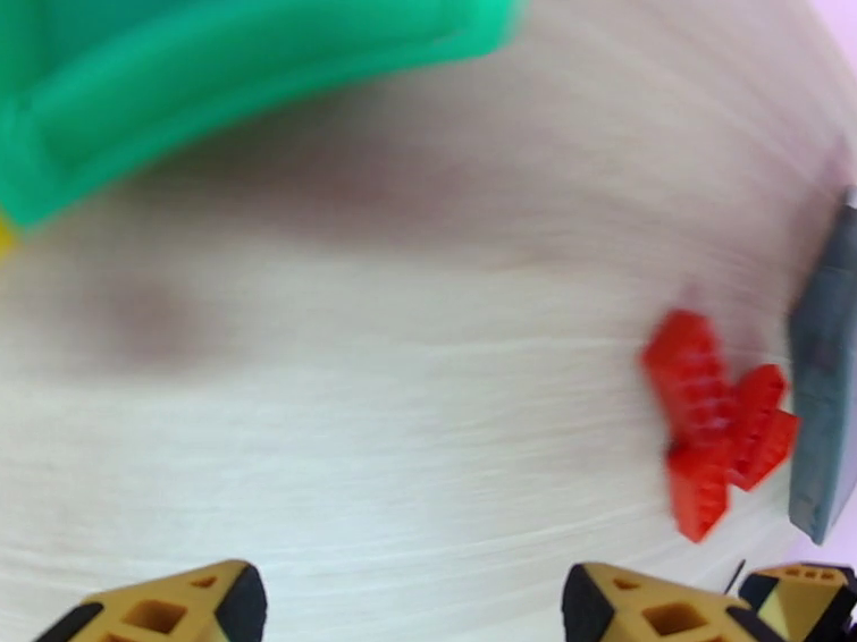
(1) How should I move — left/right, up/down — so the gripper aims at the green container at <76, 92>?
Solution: left: 2.4 inches, up: 3.9 inches
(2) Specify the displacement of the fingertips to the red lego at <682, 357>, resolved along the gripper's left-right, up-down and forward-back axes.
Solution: right: 4.2 inches, up: 0.2 inches, forward: 3.5 inches
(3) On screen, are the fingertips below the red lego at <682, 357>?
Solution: yes
